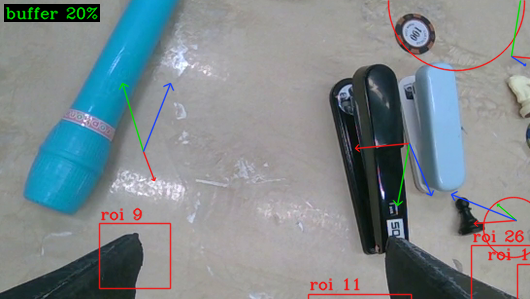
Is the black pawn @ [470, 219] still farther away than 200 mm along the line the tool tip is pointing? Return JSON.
{"answer": false}
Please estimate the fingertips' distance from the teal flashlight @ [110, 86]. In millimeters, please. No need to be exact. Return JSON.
{"answer_mm": 217}
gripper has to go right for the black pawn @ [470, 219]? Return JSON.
{"answer": true}
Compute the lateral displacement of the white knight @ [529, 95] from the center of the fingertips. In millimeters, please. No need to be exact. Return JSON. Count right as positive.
{"right_mm": 238}
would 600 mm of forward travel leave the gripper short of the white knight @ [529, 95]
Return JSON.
{"answer": false}
